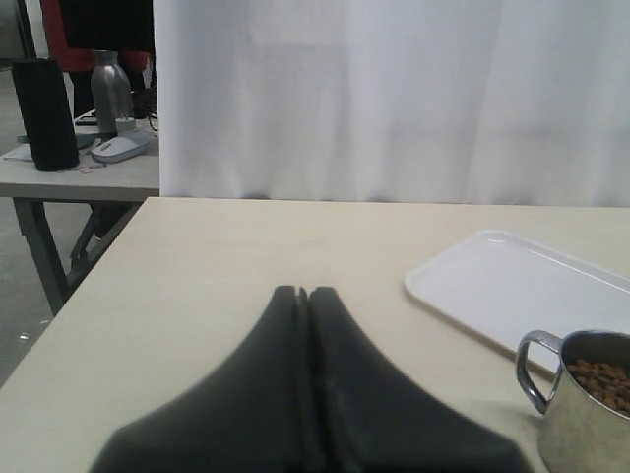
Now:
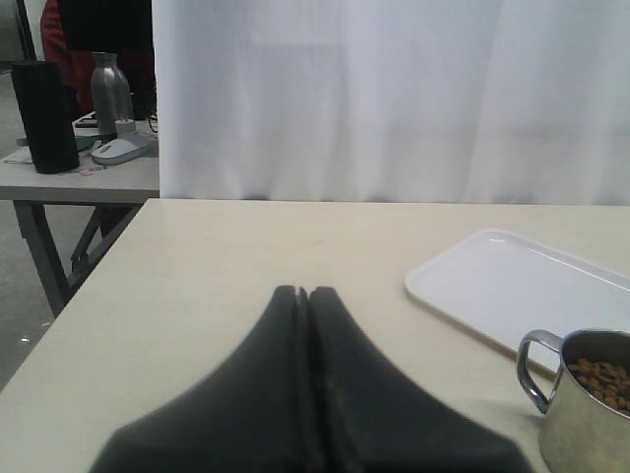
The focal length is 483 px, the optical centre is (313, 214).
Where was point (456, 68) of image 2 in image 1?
[457, 69]
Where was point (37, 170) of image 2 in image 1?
[37, 168]
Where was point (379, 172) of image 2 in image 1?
[379, 172]
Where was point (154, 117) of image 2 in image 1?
[154, 116]
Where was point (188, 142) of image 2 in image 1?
[188, 141]
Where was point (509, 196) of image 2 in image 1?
[509, 197]
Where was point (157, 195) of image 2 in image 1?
[156, 193]
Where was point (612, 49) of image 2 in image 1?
[613, 51]
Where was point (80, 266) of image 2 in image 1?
[79, 264]
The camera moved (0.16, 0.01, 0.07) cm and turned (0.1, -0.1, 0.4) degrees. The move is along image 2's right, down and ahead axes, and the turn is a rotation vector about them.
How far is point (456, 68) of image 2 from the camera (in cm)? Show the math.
Match in image 1: (457, 69)
Lens distortion: small
Without the rotation = (457, 69) rotated by (-0.1, 0.1, -0.4) degrees = (457, 69)
Shift in x = 457 - 456 = 1 px, too small to triangulate
Depth ≈ 62.9 cm
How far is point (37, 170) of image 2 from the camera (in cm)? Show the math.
Match in image 1: (37, 168)
Lens distortion: small
Without the rotation = (37, 168) rotated by (-0.1, 0.1, -0.4) degrees = (38, 171)
Shift in x = 38 - 37 = 1 px, too small to triangulate
Depth ≈ 88.2 cm
